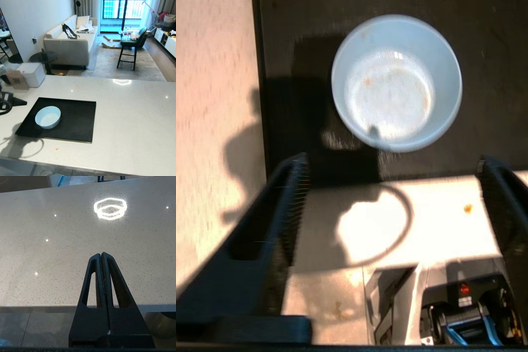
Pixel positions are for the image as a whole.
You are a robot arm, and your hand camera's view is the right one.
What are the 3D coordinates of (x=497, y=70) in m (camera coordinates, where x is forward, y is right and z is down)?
(0.355, 0.164, -0.119)

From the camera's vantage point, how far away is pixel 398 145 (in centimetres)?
29.8

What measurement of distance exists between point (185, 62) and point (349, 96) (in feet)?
0.552

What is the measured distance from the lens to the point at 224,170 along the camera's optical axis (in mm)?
336

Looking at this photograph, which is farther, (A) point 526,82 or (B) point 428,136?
(A) point 526,82

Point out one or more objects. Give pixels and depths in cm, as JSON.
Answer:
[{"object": "small orange crumb", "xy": [468, 208], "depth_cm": 35.8}, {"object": "bowl", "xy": [397, 83], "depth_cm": 34.0}]

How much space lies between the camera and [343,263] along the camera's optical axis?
1.141 feet

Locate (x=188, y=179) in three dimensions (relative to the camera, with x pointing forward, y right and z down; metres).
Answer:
(0.333, -0.165, 0.004)

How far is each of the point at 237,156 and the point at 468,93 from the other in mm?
258

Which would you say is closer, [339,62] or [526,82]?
[339,62]

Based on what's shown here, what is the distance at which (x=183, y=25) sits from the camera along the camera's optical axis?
331mm

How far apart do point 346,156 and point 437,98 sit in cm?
11.1

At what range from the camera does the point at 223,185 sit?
33.6cm

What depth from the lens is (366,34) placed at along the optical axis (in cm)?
30.4

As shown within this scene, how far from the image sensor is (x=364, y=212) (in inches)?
13.73

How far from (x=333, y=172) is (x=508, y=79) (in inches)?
8.81

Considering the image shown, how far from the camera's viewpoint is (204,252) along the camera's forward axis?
1.101 feet
